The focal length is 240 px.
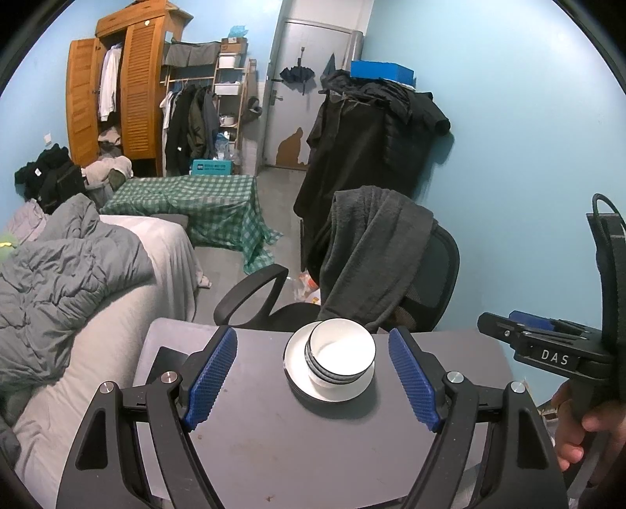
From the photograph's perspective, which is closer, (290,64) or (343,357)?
(343,357)

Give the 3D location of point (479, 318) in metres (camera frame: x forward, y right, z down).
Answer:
(0.149, 0.131, 0.043)

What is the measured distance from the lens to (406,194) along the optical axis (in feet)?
3.343

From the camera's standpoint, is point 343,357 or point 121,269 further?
point 121,269

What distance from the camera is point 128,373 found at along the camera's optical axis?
0.518 m

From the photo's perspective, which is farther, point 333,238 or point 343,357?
point 333,238

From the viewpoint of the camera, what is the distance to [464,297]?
2.288 feet

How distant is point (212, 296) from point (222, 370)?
4.061ft

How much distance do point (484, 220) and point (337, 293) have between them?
0.534 m

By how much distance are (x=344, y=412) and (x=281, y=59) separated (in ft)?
8.813

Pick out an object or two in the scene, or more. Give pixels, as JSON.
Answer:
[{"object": "rumpled grey duvet", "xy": [59, 274]}]

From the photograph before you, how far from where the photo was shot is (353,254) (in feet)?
2.049

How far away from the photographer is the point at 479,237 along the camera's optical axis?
25.04 inches

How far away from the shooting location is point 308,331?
1.404 ft

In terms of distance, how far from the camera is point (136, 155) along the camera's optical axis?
1.489 m

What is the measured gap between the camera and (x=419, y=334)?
503 mm

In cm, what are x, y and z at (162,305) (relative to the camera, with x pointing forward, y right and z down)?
(80.6, -58.2, 16.7)

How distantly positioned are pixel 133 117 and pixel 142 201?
86.8 cm
